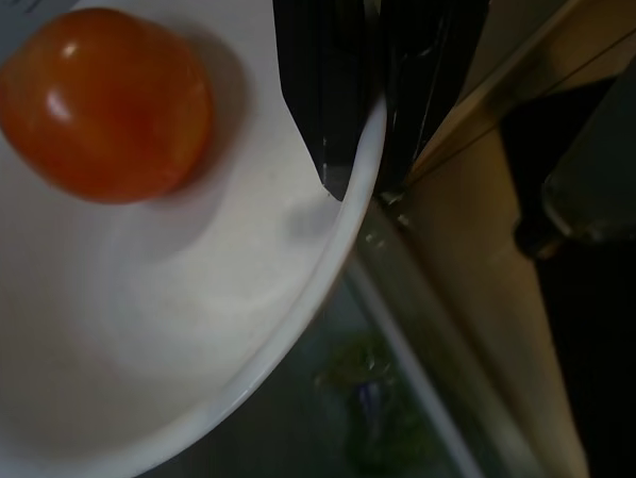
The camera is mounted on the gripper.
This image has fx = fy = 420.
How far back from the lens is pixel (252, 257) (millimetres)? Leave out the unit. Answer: 137
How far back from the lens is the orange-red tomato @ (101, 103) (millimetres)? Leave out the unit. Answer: 114
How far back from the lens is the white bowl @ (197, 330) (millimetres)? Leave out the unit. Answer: 136
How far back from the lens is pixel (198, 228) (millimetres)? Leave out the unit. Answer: 151
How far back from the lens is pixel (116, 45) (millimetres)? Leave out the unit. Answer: 115
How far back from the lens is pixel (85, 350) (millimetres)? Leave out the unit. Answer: 141
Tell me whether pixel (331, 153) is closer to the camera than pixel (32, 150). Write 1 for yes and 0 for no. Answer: 1
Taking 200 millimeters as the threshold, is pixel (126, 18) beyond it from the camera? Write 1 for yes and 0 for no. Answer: 0
